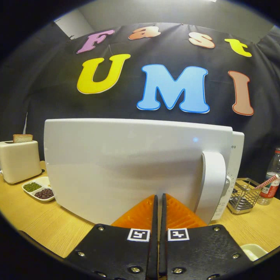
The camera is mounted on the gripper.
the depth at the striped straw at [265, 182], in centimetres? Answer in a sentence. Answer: In camera coordinates, the striped straw at [265, 182] has a depth of 17.2cm.
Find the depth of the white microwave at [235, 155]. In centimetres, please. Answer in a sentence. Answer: The z-distance from the camera to the white microwave at [235, 155] is 17.2cm.
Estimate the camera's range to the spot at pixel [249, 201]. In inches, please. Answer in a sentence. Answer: Seen from the camera, the spot at pixel [249, 201] lies at a depth of 8.2in.
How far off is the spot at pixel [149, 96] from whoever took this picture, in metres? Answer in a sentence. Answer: The estimated depth of the spot at pixel [149, 96] from the camera is 0.553m.
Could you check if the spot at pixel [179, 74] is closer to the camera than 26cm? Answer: No
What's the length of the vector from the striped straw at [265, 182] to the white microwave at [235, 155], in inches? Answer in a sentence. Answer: The real-world distance between the striped straw at [265, 182] and the white microwave at [235, 155] is approximately 6.1in.
